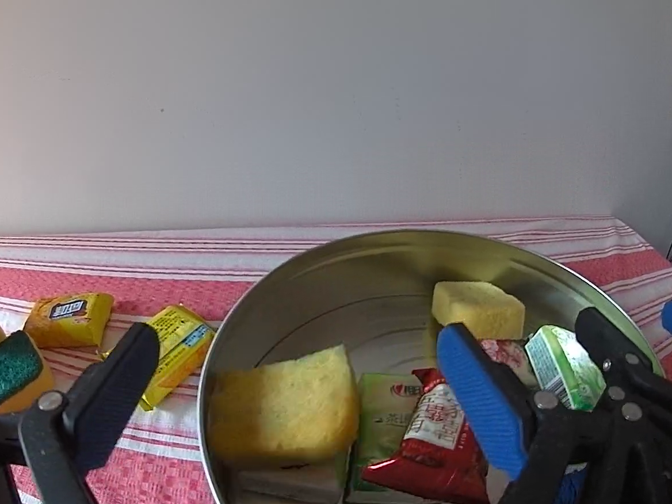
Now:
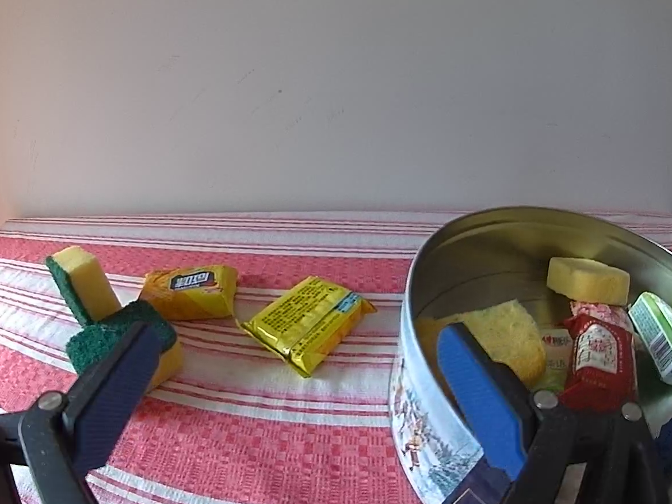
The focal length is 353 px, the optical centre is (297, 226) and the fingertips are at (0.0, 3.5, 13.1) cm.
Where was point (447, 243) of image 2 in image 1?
[297, 275]
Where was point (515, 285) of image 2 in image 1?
[399, 310]
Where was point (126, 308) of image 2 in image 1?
[8, 338]
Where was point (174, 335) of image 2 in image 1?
[41, 366]
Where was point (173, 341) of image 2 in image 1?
[39, 371]
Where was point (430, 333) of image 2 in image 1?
[229, 389]
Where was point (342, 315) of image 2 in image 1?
[188, 349]
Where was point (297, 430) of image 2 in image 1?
[138, 459]
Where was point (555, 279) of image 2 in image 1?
[439, 308]
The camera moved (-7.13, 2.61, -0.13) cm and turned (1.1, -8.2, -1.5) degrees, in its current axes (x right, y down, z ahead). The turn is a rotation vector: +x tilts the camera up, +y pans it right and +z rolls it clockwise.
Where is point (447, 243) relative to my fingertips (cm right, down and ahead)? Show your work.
In image 1: (297, 275)
Lens distortion: too large to triangulate
Depth by eye ≈ 22.2 cm
Right of the camera ≈ 10.1 cm
Down from the camera ≈ 1.1 cm
From the fingertips = (right, down, depth) − fingertips = (10.1, 1.1, 22.2) − (0.0, 3.5, 13.1) = (10.1, -2.4, 9.1) cm
Between the fingers? no
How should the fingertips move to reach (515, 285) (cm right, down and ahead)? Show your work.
In image 1: (399, 310)
Lens distortion: too large to triangulate
Depth by eye ≈ 24.5 cm
Right of the camera ≈ 17.8 cm
Down from the camera ≈ 4.8 cm
From the fingertips = (right, down, depth) − fingertips = (17.8, 4.8, 24.5) − (0.0, 3.5, 13.1) = (17.8, 1.3, 11.4) cm
Between the fingers? no
